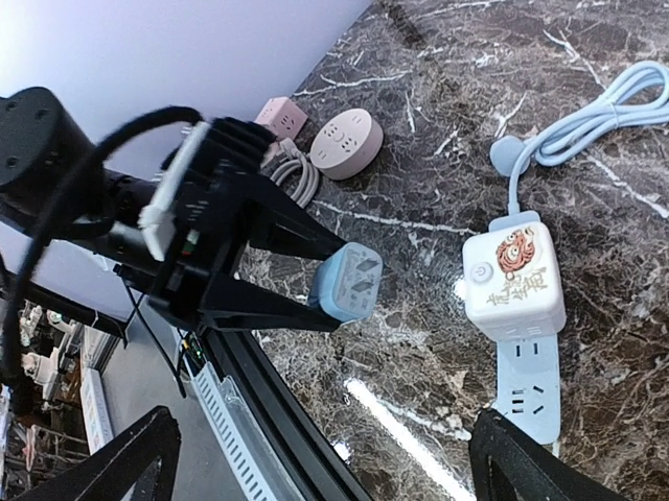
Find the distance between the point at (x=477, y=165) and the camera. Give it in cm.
I'd say 33.2 cm.
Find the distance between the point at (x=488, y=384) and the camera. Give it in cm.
I'd say 24.0 cm.
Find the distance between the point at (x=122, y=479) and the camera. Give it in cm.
I'd say 6.1 cm.
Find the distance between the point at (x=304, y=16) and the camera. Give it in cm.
I'd say 67.1 cm.
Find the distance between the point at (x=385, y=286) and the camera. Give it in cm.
I'd say 34.4 cm.
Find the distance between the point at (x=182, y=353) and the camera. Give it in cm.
I'd say 52.2 cm.
